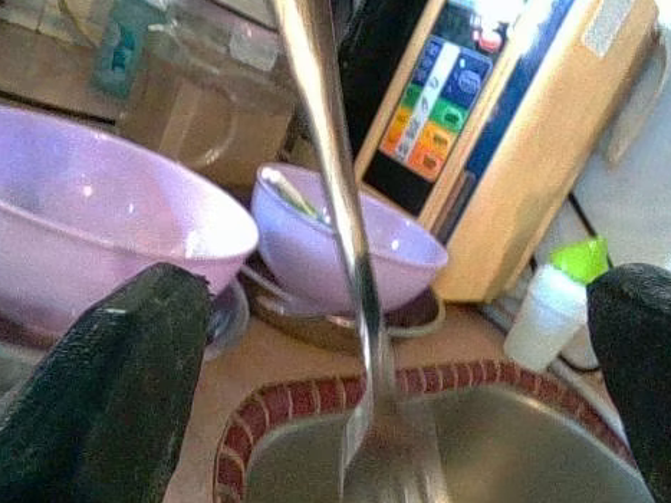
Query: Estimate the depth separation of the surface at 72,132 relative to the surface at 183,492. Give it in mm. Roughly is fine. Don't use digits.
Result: Ninety-nine millimetres.
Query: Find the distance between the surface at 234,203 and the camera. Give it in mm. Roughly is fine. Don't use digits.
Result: Three hundred fourteen millimetres.
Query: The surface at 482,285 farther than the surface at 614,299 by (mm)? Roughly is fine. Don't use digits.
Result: Three hundred ninety millimetres.
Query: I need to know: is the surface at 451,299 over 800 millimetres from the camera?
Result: No.
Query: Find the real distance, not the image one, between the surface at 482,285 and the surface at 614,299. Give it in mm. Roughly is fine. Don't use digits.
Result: Three hundred ninety-eight millimetres.
